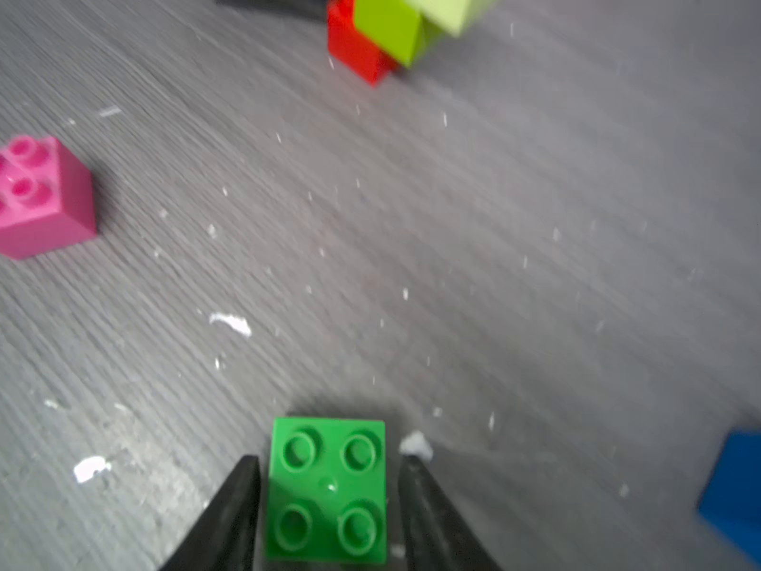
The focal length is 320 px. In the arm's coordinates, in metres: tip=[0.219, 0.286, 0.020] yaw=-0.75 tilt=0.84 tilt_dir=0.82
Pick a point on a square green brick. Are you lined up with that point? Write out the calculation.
Square green brick: pixel (326, 465)
Going straight down, the gripper lands at: (342, 470)
Gap right in the image ≈ -0.005 m
Gap up in the image ≈ 0.002 m
Image right, in the arm's axes = (cos(yaw), sin(yaw)) = (cos(-0.75), sin(-0.75)) = (0.732, -0.682)
Image up, in the arm's axes = (-sin(yaw), cos(yaw)) = (0.682, 0.732)
Move = gap right × image right + gap up × image up = -0.005 × (0.732, -0.682) + 0.002 × (0.682, 0.732) = (-0.002, 0.005) m
Goal = tip + move = (0.219, 0.286) + (-0.002, 0.005) = (0.217, 0.291) m
Distance to move = √((-0.002)² + 0.005²) = 0.005 m
Lined up (within 0.02 m)? 0.005 < 0.02, so yes
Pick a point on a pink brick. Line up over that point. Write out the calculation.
Pink brick: pixel (25, 199)
Going straight down, the gripper lands at: (342, 470)
Gap right in the image ≈ -0.105 m
Gap up in the image ≈ 0.076 m
Image right, in the arm's axes = (cos(yaw), sin(yaw)) = (cos(-0.75), sin(-0.75)) = (0.732, -0.682)
Image up, in the arm's axes = (-sin(yaw), cos(yaw)) = (0.682, 0.732)
Move = gap right × image right + gap up × image up = -0.105 × (0.732, -0.682) + 0.076 × (0.682, 0.732) = (-0.025, 0.127) m
Goal = tip + move = (0.219, 0.286) + (-0.025, 0.127) = (0.194, 0.413) m
Distance to move = √((-0.025)² + 0.127²) = 0.129 m
Lined up already (within 0.02 m)? 0.129 ≥ 0.02, so no
